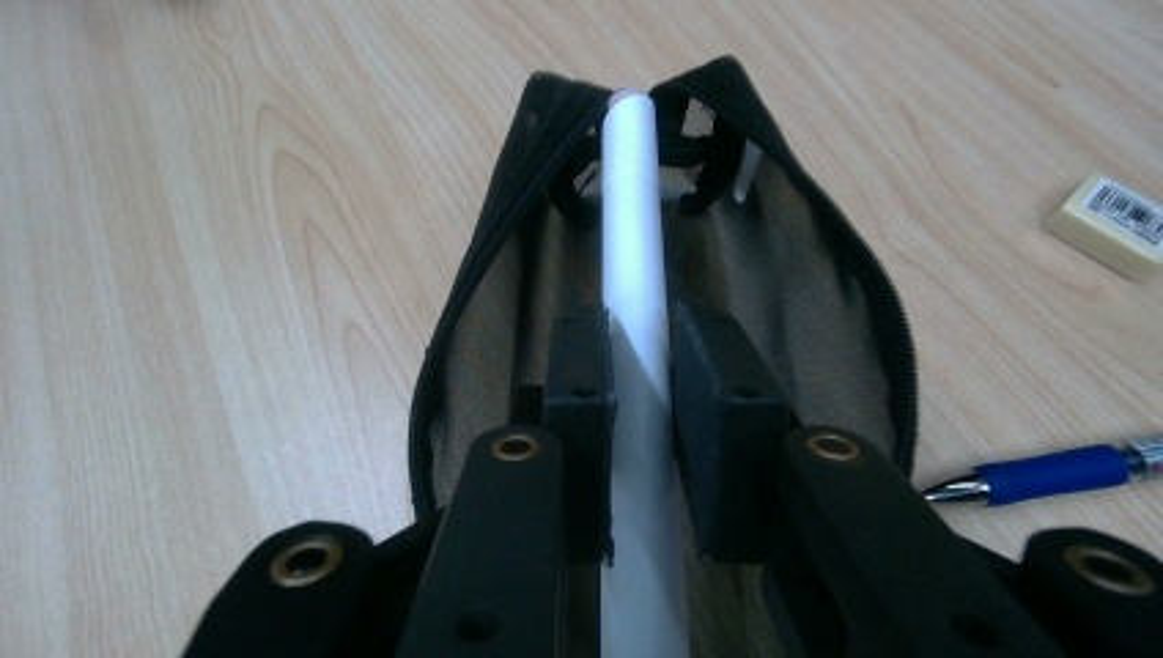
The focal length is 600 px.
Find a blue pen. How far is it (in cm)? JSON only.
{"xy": [1054, 470], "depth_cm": 16.4}
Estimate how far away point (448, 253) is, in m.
0.216
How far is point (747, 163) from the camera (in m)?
0.181
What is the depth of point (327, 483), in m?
0.183
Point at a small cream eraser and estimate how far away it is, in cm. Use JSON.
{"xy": [1114, 220], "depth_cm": 19.3}
